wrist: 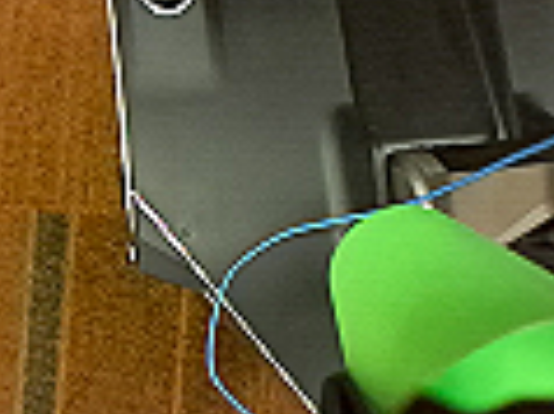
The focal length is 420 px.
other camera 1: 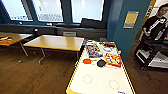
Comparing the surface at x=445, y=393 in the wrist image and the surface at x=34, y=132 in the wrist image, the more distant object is the surface at x=34, y=132 in the wrist image.
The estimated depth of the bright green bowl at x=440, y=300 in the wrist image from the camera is 11.7 cm.
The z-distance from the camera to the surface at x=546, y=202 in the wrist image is 25.2 cm.
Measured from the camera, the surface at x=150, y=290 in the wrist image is 66.3 cm away.
